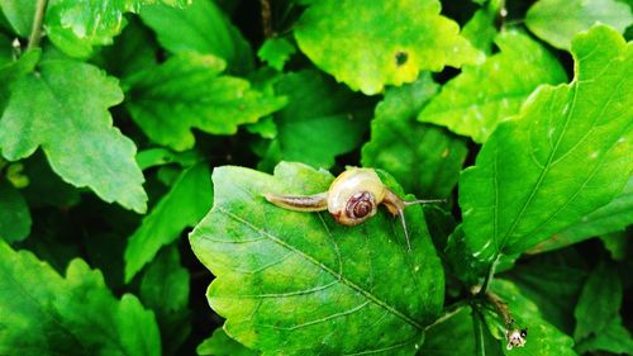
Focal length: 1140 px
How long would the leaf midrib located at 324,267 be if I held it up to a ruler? 5.1 centimetres
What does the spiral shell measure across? 1.3 centimetres
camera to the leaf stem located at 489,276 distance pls 26.0 centimetres
